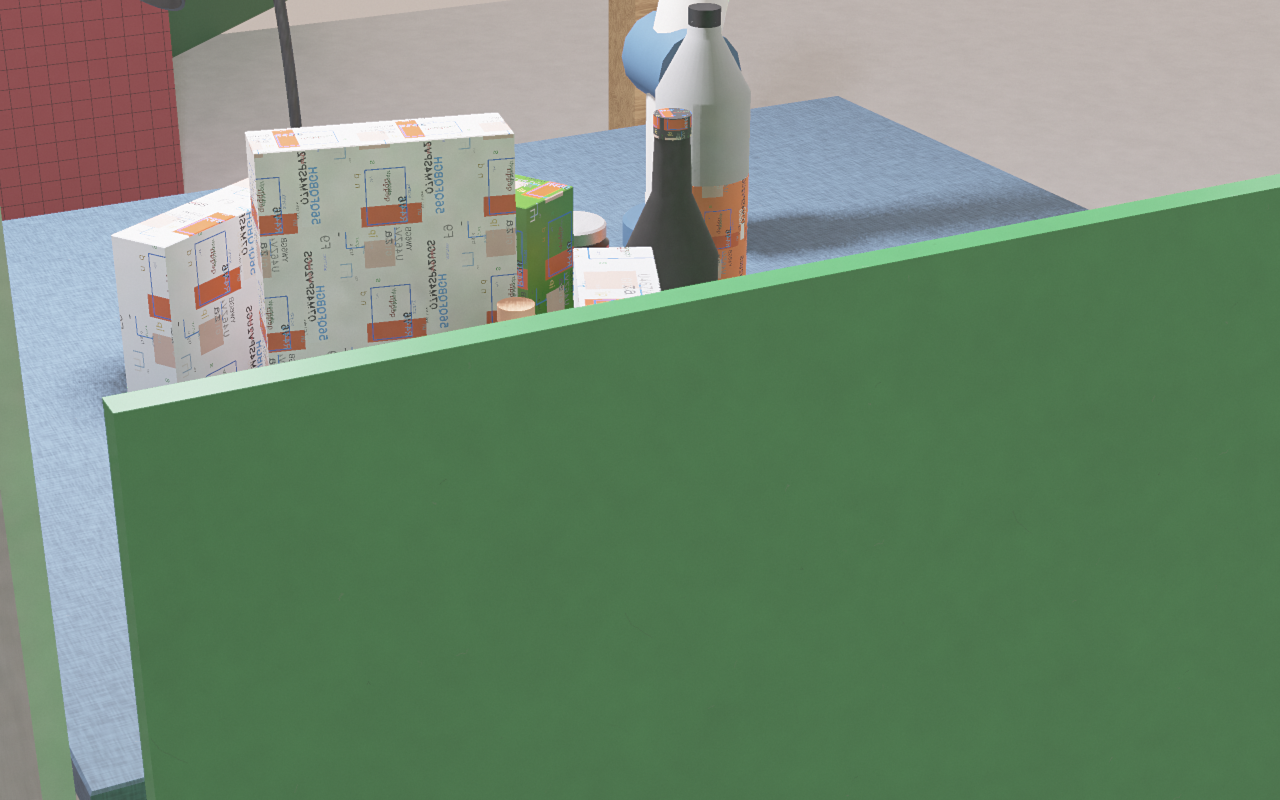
Prompt: Can you tell how far the spot at pixel [1017, 608] is from the camera? I need it in metres. Answer in a sentence.
Response: The z-distance from the camera to the spot at pixel [1017, 608] is 1.30 m.

Prompt: Is the spot at pixel [325, 577] or is the spot at pixel [112, 319] the farther one from the camera? Answer in a sentence.
Response: Of the spot at pixel [325, 577] and the spot at pixel [112, 319], the one sitting further away is the spot at pixel [112, 319].

Prompt: I want to know how far the spot at pixel [532, 282] is from the camera. I need it in metres. Answer in a sentence.
Response: Measured from the camera, the spot at pixel [532, 282] is 1.76 m away.

Prompt: Where along the depth axis is the spot at pixel [572, 335], counting from the camera? I need it in metres. Answer in a sentence.
Response: From the lens, the spot at pixel [572, 335] is about 1.07 m away.

Prompt: I'd like to know which is nearer the camera: the spot at pixel [19, 152] or the spot at pixel [204, 338]. Answer in a sentence.
Response: Between the spot at pixel [204, 338] and the spot at pixel [19, 152], the nearer to the camera turns out to be the spot at pixel [204, 338].

Prompt: Can you measure the spot at pixel [1017, 608] to the spot at pixel [572, 335]? I need it in metres. Answer in a sentence.
Response: The spot at pixel [572, 335] lies at a distance from the spot at pixel [1017, 608] of about 0.39 m.

Prompt: Could you work out the distance between the spot at pixel [112, 319] and the spot at pixel [325, 577]? I need it in metres. Answer in a sentence.
Response: In the real scene, the spot at pixel [112, 319] and the spot at pixel [325, 577] are separated by 1.03 m, point to point.

Prompt: need distance the spot at pixel [532, 282] to the spot at pixel [204, 338]
I need it in metres. Answer in a sentence.
Response: Measured in 3D, the distance from the spot at pixel [532, 282] to the spot at pixel [204, 338] is 0.28 m.

